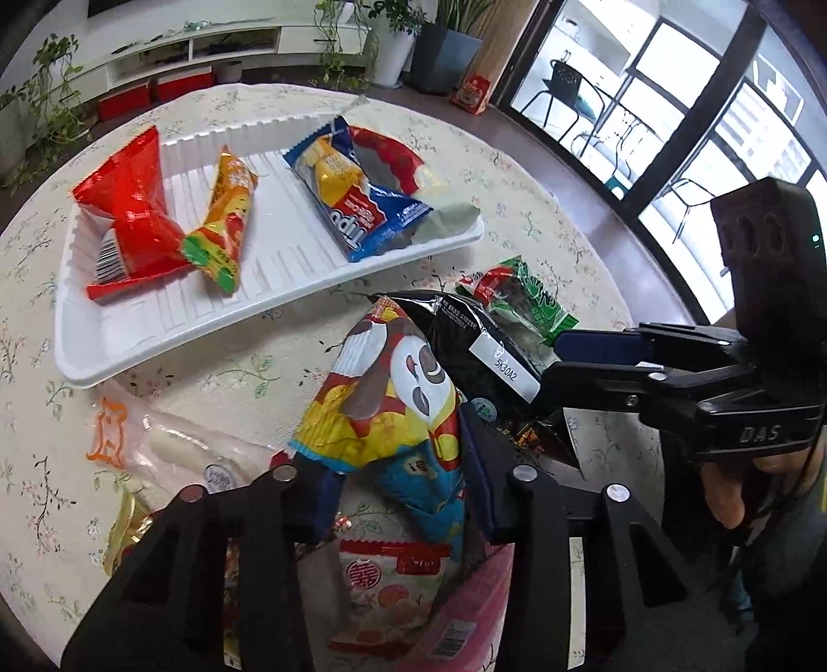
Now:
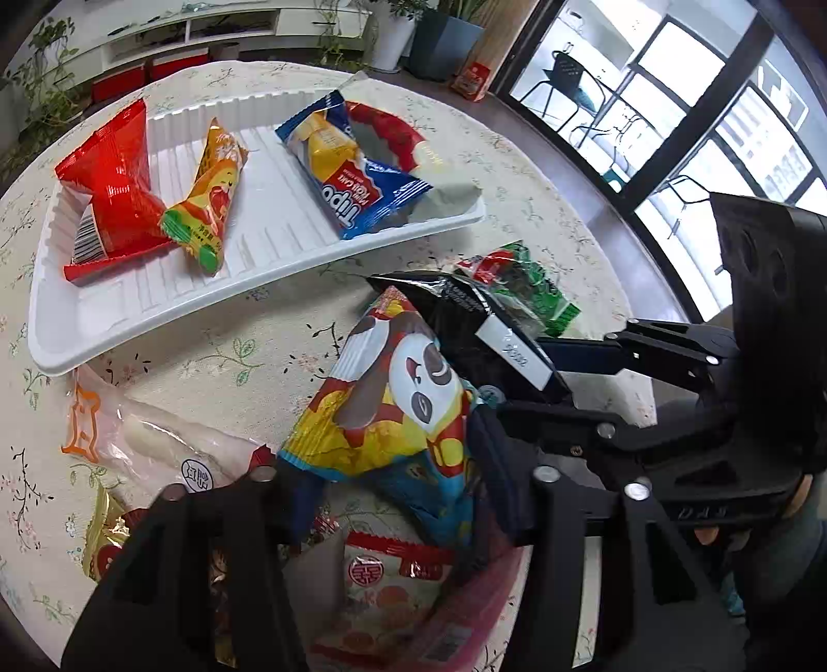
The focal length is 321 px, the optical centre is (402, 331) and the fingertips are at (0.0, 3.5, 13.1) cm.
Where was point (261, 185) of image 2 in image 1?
[272, 209]
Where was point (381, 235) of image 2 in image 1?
[386, 257]
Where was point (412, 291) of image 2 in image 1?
[412, 309]
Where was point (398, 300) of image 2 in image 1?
[392, 307]
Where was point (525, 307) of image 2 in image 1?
[524, 320]
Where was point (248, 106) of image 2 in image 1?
[256, 131]
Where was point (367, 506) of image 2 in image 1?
[377, 506]
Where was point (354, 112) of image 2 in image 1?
[358, 137]
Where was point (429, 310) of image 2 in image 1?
[426, 325]
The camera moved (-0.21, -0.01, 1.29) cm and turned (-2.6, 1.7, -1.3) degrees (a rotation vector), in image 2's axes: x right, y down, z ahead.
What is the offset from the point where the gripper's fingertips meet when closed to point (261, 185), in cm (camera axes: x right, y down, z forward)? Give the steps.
Match in image 1: (272, 209)
Lens distortion: too large to triangulate
Estimated depth ≈ 18.1 cm
Right of the camera ≈ -9.3 cm
Down from the camera ≈ -9.7 cm
Offset = (right, down, depth) − fingertips = (-9.3, -9.7, 18.1) − (0.0, 3.5, 13.1) = (-9.3, -13.2, 5.0) cm
Is that point where the fingertips would close? no
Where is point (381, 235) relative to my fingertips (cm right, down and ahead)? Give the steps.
Match in image 1: (386, 257)
Lens distortion: small
Without the rotation = (386, 257) rotated by (2.6, -1.7, 1.3) degrees = (378, 241)
Shift in y = 241 − 235 = 6 px, too small to triangulate
Estimated depth ≈ 15.2 cm
Right of the camera ≈ -1.0 cm
Down from the camera ≈ -4.7 cm
Offset = (right, down, depth) − fingertips = (-1.0, -4.7, 15.2) − (0.0, 3.5, 13.1) = (-1.0, -8.2, 2.1) cm
Is that point where the fingertips would close? no
